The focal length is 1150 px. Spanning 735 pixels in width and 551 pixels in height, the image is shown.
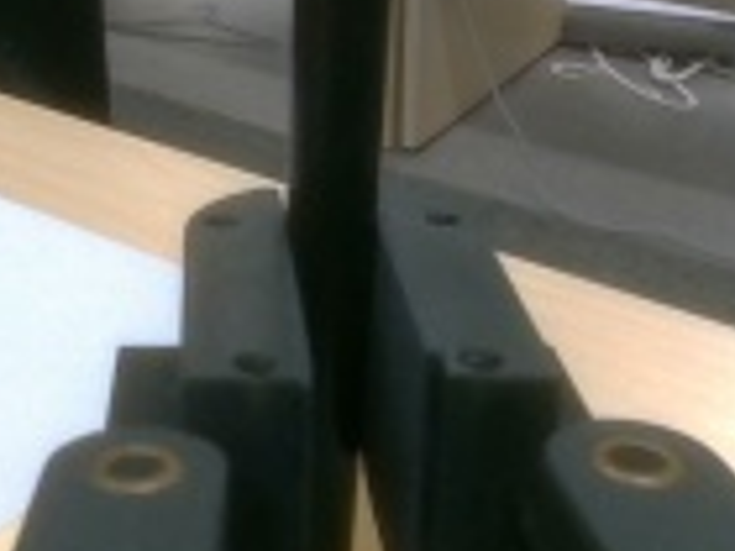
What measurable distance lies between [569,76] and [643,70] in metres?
0.128

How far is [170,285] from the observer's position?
0.371 m

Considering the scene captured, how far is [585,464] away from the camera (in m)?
0.072

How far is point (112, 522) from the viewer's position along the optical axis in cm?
6.3

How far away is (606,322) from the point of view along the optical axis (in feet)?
1.292

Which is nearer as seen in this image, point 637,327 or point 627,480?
point 627,480

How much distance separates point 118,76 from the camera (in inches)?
79.99

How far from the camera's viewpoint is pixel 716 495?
70mm

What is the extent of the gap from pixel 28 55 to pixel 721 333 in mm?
1049

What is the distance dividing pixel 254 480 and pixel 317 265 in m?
0.022

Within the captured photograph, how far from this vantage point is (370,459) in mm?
96

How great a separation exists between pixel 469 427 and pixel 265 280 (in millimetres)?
21

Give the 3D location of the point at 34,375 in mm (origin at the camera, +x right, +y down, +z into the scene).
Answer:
(-99, 30, 331)

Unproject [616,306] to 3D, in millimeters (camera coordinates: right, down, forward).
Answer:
(83, 10, 402)

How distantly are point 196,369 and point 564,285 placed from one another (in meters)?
0.343

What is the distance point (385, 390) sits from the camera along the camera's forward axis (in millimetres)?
91

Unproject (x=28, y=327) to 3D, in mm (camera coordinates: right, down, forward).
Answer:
(-107, 17, 350)

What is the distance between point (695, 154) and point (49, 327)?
1.572 metres

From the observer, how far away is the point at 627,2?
80.50 inches
